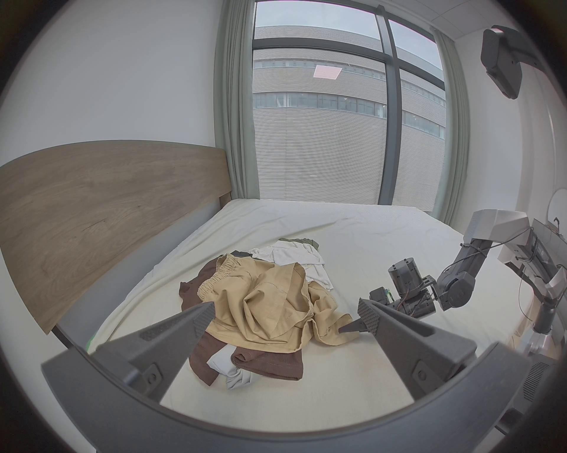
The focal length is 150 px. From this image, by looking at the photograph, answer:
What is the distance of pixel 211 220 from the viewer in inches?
35.90

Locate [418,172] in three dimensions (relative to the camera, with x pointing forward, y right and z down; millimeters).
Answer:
(1286, 1486, -598)

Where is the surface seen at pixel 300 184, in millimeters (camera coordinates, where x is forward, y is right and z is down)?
(1489, 171, -417)

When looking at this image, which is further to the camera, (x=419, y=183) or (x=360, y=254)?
(x=419, y=183)

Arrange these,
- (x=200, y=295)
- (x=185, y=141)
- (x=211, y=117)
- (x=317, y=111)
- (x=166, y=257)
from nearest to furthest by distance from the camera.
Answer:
1. (x=200, y=295)
2. (x=166, y=257)
3. (x=185, y=141)
4. (x=211, y=117)
5. (x=317, y=111)

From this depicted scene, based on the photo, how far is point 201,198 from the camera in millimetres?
889

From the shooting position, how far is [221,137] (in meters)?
1.180

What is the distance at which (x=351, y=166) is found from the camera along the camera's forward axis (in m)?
1.412

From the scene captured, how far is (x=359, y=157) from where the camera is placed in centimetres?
137.3

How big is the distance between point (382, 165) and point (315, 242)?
4.547 ft

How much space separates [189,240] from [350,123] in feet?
5.438

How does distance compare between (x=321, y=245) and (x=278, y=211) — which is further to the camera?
(x=278, y=211)

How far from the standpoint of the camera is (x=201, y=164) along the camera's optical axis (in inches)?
34.44

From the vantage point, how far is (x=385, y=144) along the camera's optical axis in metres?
1.302

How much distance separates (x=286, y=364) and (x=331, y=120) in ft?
5.574

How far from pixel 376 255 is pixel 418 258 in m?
0.218

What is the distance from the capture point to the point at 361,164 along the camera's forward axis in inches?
55.25

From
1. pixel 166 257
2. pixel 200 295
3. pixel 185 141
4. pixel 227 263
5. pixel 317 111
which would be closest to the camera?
pixel 200 295

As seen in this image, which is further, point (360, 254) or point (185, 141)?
point (185, 141)

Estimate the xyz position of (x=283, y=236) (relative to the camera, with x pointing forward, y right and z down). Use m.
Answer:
(0.739, 0.002, 0.049)

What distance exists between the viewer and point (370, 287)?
43.0cm

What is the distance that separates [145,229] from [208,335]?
48.3cm

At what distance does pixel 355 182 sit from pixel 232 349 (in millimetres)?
1655
